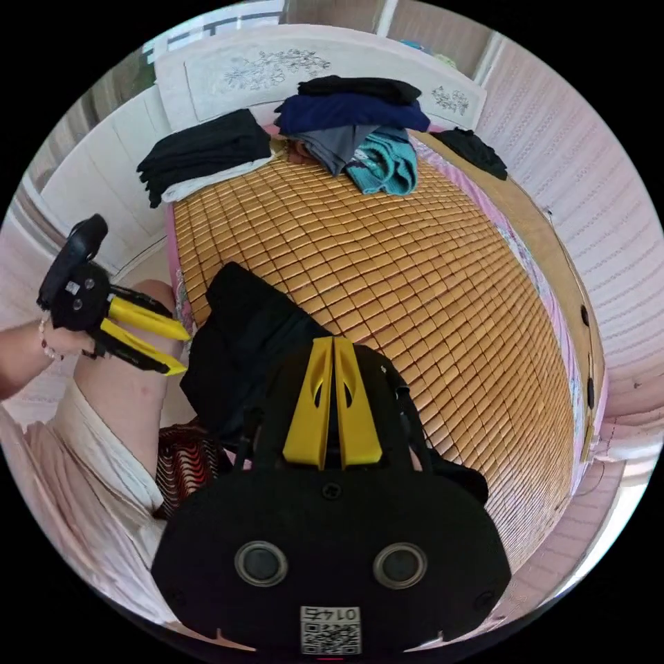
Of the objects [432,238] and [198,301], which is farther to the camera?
[432,238]

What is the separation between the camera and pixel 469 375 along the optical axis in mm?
286

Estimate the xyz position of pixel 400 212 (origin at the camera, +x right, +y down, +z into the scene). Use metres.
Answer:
(0.143, -0.270, 0.348)

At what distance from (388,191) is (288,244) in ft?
0.88

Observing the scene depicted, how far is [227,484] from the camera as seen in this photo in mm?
43

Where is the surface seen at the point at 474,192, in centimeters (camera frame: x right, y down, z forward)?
(49.5, -51.6, 45.4)

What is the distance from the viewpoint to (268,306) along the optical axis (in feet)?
0.83

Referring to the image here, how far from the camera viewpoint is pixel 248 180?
331 mm

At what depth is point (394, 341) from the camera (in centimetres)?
28.0

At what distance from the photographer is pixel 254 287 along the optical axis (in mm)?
257

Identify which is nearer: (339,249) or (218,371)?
(218,371)

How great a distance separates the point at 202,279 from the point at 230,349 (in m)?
0.14

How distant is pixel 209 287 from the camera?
0.839 ft

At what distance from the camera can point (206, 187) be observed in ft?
1.03

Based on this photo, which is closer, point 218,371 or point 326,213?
point 218,371

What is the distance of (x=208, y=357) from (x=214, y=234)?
0.741 ft

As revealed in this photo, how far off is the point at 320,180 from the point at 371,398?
0.47 m

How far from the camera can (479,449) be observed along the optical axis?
25.5cm

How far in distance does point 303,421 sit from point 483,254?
1.748 feet

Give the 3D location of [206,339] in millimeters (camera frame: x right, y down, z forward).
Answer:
(-181, 0, 245)

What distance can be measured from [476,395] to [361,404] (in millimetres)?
322
